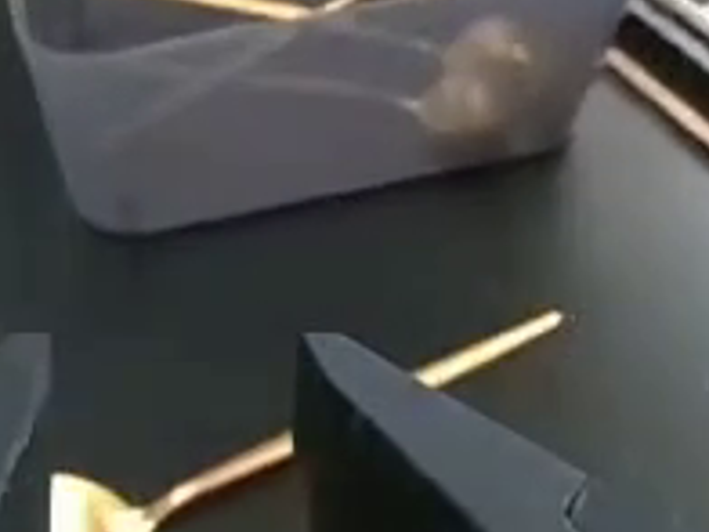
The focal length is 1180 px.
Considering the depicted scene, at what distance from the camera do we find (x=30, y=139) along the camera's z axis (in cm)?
42.2

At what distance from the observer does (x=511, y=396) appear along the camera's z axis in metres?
0.357

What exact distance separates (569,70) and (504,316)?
0.083 m

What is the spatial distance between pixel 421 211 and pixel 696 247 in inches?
3.29

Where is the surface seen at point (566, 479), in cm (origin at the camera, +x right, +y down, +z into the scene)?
(1.3, 1.3, 8.1)

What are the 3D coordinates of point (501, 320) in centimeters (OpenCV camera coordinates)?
(4.1, 1.6, 37.5)

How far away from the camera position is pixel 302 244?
0.393 meters

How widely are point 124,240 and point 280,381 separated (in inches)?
3.03

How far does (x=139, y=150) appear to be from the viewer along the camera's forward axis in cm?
36.0

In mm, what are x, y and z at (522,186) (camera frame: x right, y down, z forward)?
(53, -27, 415)

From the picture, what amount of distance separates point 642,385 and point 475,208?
8.0 cm

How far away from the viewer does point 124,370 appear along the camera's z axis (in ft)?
1.164

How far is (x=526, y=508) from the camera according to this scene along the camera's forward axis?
0.251 feet

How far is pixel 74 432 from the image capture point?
33.9 cm

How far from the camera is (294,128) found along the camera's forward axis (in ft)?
1.229

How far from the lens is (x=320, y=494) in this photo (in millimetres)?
100

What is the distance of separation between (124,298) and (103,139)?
0.054 meters

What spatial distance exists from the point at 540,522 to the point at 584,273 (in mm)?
321
